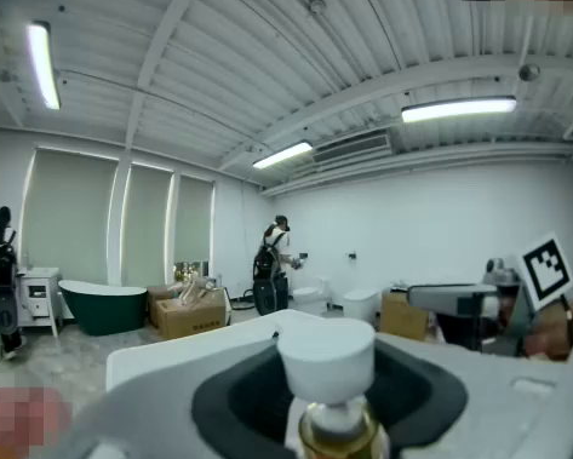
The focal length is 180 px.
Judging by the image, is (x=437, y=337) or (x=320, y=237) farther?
(x=320, y=237)

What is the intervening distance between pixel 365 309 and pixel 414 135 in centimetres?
275.3

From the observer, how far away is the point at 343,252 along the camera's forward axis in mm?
3323

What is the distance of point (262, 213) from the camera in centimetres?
459.2

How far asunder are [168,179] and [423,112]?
3.990 meters

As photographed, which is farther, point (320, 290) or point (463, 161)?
point (320, 290)

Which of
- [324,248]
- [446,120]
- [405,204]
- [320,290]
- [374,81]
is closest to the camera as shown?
[374,81]

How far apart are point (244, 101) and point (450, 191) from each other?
316.1cm

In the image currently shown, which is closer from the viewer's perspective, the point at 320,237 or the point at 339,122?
the point at 339,122

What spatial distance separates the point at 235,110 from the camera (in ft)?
7.306

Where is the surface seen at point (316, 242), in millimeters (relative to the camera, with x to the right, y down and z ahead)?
(627, 275, 3769)

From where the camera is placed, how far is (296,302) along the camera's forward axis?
9.519 feet

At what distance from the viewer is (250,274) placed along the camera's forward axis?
420.1cm

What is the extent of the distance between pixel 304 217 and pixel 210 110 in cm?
268.5

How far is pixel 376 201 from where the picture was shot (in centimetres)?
297.6

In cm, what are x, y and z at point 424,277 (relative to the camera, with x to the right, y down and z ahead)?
(211.7, 73.7, 227.0)

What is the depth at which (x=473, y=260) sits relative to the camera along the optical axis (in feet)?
5.866

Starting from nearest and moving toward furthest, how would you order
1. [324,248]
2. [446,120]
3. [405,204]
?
1. [446,120]
2. [405,204]
3. [324,248]

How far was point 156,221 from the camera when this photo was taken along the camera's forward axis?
3.075 m

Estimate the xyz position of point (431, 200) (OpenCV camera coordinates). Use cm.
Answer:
(224.5, -50.7, 231.7)

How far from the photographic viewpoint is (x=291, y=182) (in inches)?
145.82

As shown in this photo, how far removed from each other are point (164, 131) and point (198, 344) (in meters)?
3.017

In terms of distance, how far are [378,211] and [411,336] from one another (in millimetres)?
2071
